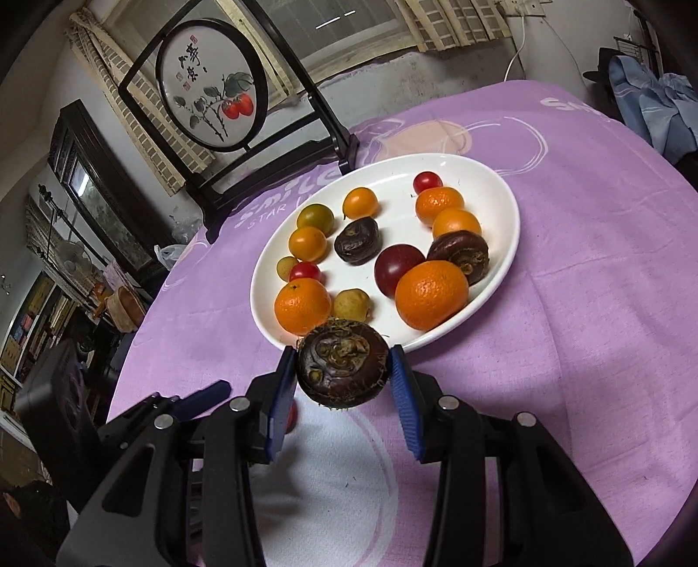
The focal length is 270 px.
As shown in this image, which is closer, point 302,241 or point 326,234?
point 302,241

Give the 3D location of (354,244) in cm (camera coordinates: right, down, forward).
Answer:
(0.8, -3.6, 23.3)

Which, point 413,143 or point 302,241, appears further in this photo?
point 413,143

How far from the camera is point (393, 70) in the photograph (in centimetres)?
74.0

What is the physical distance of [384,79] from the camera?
77.2 centimetres

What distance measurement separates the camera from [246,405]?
74 millimetres

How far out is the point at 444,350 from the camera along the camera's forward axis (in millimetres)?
163

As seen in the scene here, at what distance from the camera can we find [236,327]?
0.937ft

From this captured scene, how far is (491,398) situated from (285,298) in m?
0.158

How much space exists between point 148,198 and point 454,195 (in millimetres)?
1742

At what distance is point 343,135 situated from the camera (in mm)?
415

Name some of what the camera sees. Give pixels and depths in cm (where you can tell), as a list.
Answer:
- framed persimmon painting (209,87): 33.2 cm
- dark red plum (398,268)
- dark brown water chestnut (342,368)
- white plate (510,244): 14.5 cm

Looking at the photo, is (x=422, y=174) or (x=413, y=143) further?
(x=413, y=143)

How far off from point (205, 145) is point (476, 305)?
586 mm

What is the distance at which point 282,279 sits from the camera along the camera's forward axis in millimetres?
267

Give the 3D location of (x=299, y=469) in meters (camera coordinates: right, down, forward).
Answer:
(-0.032, 0.127, 0.152)

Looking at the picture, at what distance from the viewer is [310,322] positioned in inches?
7.76

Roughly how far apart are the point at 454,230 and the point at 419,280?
0.193 ft
